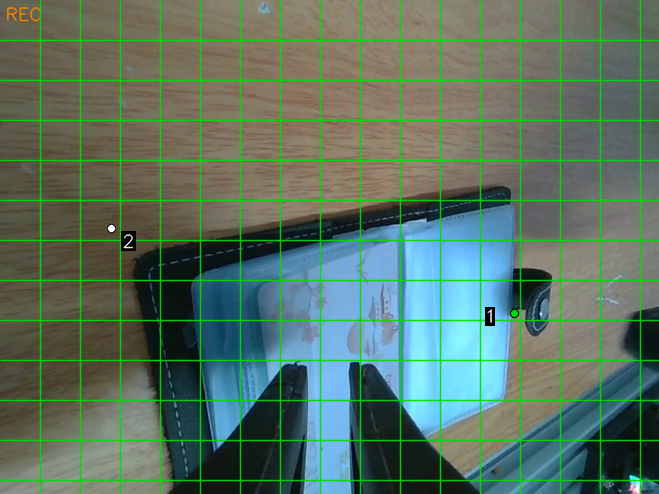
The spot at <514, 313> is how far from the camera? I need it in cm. 21.1 centimeters
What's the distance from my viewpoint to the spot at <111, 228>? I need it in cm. 9.2 centimeters
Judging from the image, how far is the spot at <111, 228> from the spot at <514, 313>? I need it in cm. 19.4 centimeters
